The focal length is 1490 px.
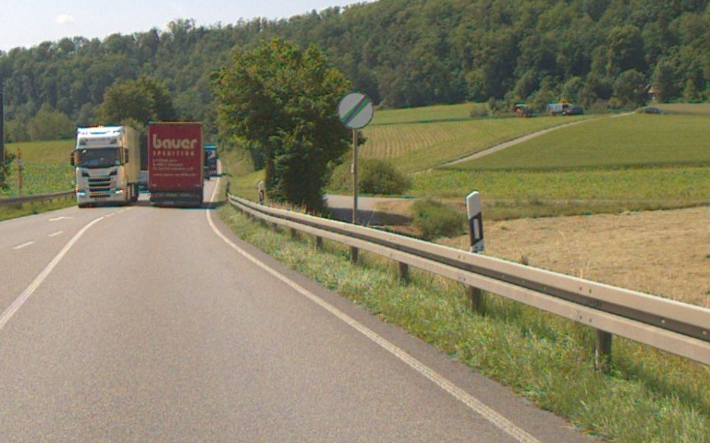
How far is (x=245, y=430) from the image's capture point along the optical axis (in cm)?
887

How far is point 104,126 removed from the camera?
7843cm

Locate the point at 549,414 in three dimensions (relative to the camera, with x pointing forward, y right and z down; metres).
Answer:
(9.77, 1.23, 1.17)

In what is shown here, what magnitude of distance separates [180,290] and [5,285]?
252 cm

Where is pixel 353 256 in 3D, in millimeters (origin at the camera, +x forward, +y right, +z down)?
(22736, -30, 495)

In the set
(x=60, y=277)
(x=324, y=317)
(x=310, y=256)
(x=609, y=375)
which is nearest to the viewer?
(x=609, y=375)

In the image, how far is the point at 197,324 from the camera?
1496 centimetres

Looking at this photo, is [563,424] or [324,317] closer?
[563,424]

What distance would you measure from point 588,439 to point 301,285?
11761mm

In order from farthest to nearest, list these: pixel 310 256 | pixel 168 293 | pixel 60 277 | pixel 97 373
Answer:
pixel 310 256 > pixel 60 277 > pixel 168 293 > pixel 97 373

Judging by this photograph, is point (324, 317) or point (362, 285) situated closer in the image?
point (324, 317)

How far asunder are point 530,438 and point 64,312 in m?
8.47

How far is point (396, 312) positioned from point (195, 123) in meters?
55.0

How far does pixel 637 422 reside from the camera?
8.75m

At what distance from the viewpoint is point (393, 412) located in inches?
382

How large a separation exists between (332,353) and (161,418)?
355 centimetres

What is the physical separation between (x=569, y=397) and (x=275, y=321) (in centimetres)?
583

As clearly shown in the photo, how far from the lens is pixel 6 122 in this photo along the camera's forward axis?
67.0 metres

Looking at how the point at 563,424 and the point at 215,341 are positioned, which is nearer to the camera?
the point at 563,424

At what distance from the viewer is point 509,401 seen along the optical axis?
10191 mm

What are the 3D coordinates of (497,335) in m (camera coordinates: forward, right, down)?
(12.62, 1.17, 0.90)

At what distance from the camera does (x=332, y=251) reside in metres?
26.0

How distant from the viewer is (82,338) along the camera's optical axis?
13602 millimetres
